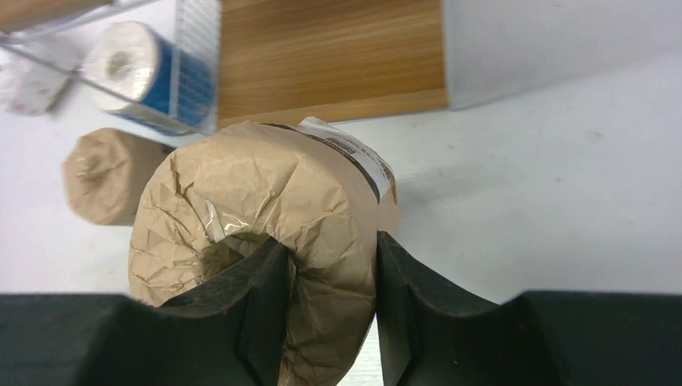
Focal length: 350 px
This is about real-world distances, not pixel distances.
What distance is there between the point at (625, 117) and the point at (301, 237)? Around 362 mm.
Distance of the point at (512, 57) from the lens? Somewhere near 361 mm.
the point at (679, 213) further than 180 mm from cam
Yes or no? Yes.
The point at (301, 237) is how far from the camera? Estimated at 113 mm.
